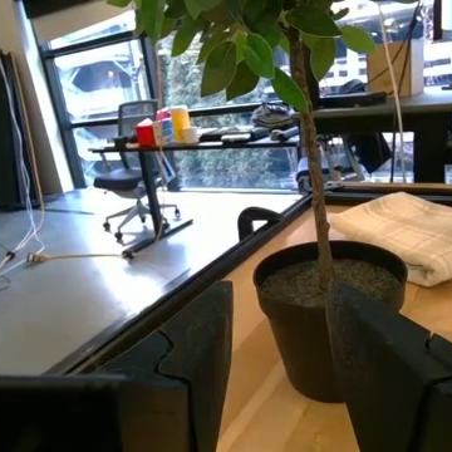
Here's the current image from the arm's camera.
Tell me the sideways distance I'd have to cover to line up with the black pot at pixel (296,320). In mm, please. right 25 mm
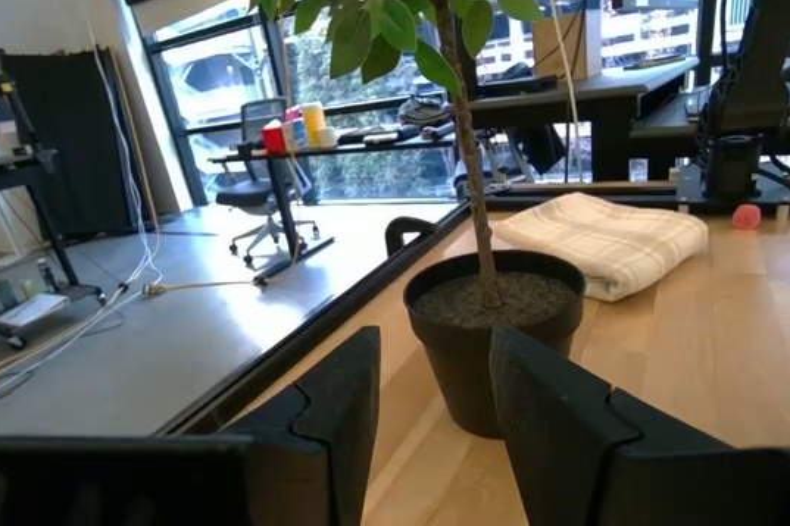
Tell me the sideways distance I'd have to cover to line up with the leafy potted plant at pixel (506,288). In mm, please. right 70 mm
